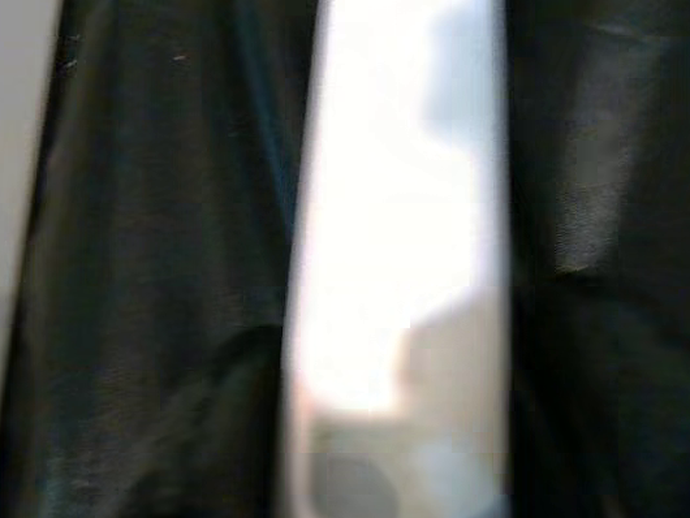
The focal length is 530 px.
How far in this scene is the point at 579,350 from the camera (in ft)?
0.24

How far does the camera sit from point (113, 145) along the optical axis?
0.12 metres

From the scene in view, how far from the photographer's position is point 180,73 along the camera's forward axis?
0.12 m

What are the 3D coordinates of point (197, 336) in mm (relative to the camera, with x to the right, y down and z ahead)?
(-29, 15, 106)

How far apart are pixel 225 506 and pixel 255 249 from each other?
0.05 metres

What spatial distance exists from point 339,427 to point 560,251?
0.05 metres

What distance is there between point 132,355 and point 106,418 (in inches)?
0.50

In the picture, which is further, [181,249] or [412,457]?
[181,249]

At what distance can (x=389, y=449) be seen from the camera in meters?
0.07

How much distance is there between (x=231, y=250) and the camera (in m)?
0.11

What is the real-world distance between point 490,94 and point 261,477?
0.07 meters

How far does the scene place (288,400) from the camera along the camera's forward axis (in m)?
0.08

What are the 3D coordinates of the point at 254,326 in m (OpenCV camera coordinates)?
(-0.017, 0.013, 0.102)

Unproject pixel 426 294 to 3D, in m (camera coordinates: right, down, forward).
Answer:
(0.013, 0.006, 0.082)

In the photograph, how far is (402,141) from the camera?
90mm

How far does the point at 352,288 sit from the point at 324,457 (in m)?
0.03

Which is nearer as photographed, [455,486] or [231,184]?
[455,486]

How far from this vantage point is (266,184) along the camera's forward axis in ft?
0.36

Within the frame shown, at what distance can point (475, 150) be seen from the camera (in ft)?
0.29

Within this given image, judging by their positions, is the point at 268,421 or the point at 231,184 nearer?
the point at 268,421
